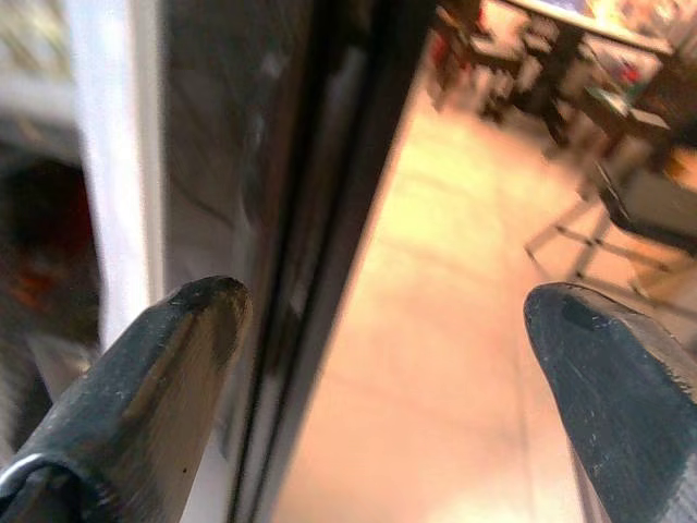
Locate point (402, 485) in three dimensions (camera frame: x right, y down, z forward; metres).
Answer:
(0.099, 0.426, 0.811)

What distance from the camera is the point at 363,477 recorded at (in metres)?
0.81

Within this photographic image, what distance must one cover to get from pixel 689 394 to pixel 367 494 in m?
0.84

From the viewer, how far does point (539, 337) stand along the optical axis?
0.10 metres

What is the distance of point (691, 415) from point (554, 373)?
0.03 metres

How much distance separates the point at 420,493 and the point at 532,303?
835 millimetres

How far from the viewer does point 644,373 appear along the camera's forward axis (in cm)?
6.4

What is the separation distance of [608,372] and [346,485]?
82.7cm

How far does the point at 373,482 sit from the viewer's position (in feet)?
2.64

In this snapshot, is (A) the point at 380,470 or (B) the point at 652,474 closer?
(B) the point at 652,474

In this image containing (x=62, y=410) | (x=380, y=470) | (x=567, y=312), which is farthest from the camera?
(x=380, y=470)

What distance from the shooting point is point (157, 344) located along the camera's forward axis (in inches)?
2.61

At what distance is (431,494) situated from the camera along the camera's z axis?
0.81 m

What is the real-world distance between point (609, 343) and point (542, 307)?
0.074 ft

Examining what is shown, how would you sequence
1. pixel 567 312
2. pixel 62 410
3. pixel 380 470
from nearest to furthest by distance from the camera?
pixel 62 410, pixel 567 312, pixel 380 470

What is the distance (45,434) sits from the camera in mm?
57

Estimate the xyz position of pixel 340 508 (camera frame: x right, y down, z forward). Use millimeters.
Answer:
(-16, 448, 774)

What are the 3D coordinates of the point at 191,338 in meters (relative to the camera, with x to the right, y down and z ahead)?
(-0.025, 0.013, 0.069)

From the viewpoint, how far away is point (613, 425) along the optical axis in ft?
0.23

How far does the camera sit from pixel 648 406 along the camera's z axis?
0.205 ft

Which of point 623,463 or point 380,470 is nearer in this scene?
point 623,463

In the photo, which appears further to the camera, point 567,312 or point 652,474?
point 567,312
